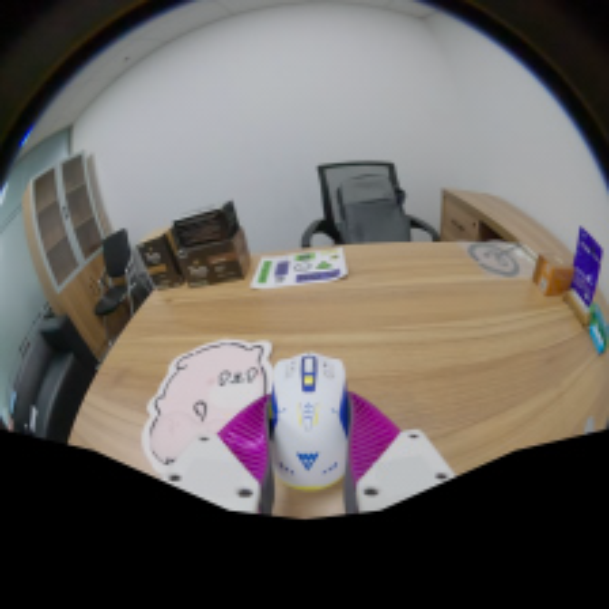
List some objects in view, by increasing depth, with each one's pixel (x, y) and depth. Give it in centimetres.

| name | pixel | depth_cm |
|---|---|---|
| pink pig mouse pad | [205, 387] | 29.7 |
| brown cardboard box | [156, 251] | 49.7 |
| brown cardboard box | [216, 262] | 49.8 |
| white sticker sheet | [305, 267] | 51.8 |
| black office chair | [360, 199] | 102.0 |
| black office chair | [118, 251] | 147.9 |

